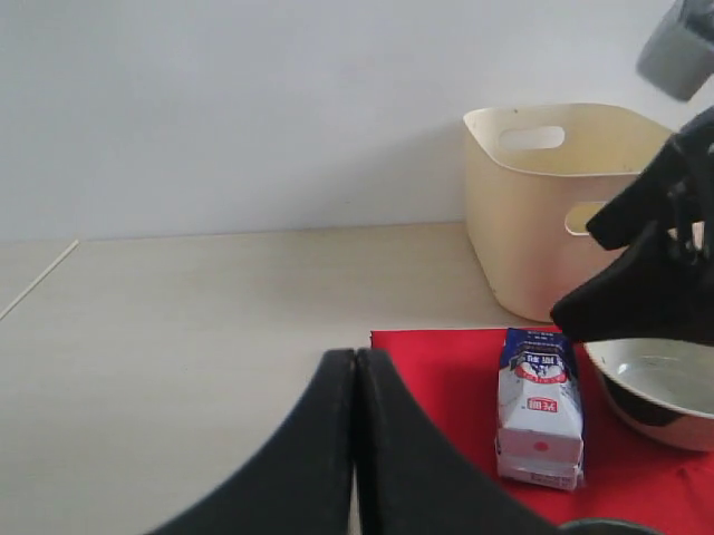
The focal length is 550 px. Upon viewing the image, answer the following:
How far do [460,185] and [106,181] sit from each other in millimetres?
442

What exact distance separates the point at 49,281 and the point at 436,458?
65.7 cm

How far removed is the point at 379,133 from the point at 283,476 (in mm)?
619

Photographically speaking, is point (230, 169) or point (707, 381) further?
point (230, 169)

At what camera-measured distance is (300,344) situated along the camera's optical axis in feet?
1.616

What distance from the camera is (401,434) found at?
0.269 feet

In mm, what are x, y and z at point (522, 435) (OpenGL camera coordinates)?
(99, -113, -325)

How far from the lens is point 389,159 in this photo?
682 mm

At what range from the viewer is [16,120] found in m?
0.648

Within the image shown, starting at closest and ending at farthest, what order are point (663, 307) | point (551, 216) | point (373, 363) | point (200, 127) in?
1. point (373, 363)
2. point (663, 307)
3. point (551, 216)
4. point (200, 127)

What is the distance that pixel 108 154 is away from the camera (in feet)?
2.195

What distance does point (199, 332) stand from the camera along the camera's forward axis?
0.519 meters

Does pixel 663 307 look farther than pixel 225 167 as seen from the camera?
No

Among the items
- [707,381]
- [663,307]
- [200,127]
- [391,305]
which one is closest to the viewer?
[663,307]

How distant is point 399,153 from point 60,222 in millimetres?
441

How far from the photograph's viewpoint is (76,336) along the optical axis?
526 millimetres

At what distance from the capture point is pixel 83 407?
17.09 inches

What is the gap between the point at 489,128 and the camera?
66.7cm

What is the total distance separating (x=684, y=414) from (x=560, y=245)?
182 millimetres

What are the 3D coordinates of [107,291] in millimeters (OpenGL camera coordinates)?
(-268, -53, -599)

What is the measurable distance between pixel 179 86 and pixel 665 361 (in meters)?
0.557

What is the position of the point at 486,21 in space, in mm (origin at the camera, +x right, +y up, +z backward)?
(146, 244, -611)

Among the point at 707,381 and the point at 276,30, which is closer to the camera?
the point at 707,381
